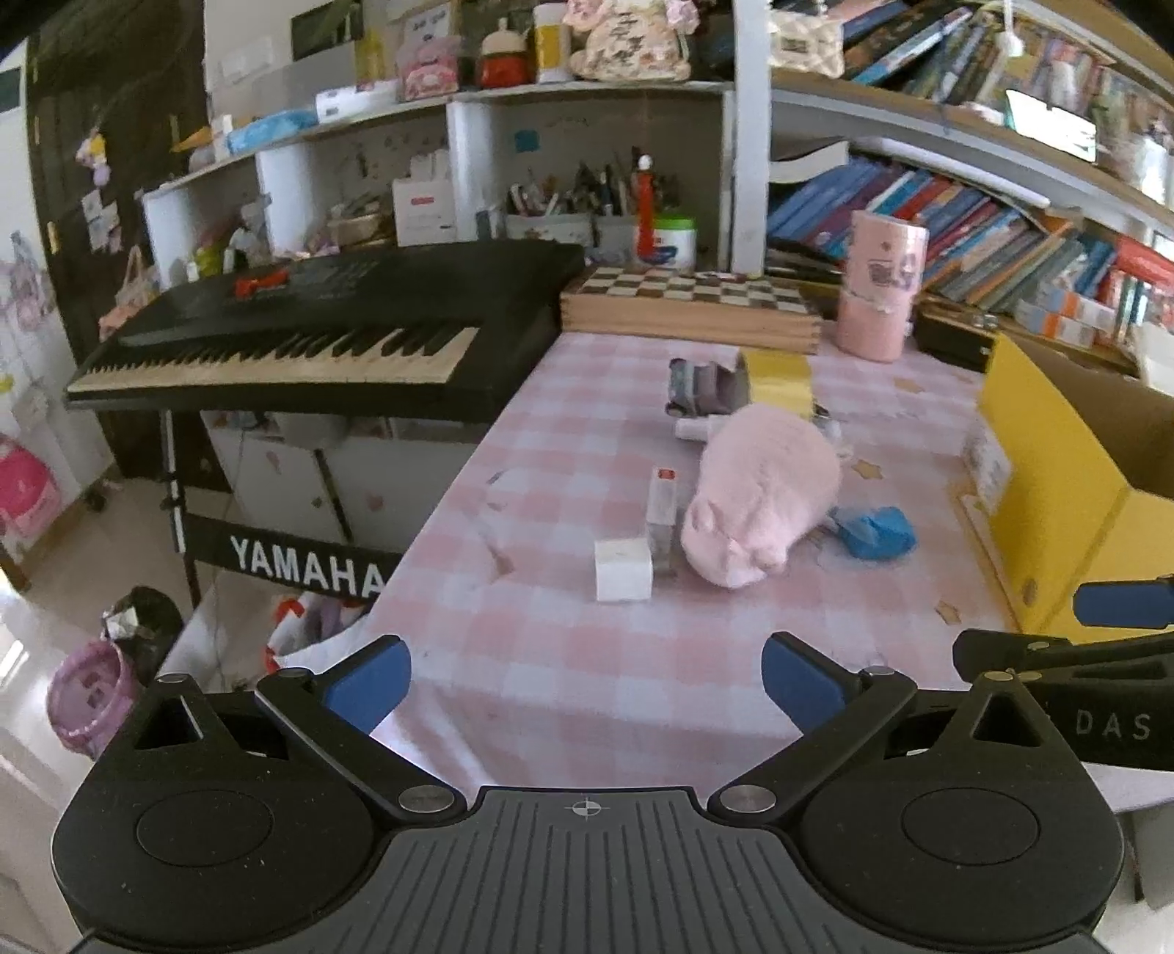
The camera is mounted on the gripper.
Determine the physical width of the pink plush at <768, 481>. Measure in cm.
6.7 centimetres

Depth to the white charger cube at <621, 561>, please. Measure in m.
0.275 metres

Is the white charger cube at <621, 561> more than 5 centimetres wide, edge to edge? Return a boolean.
false

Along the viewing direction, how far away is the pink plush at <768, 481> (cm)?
26.2 centimetres

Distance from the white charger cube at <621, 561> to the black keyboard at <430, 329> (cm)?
42.0 centimetres

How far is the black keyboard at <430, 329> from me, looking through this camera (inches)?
22.5 inches

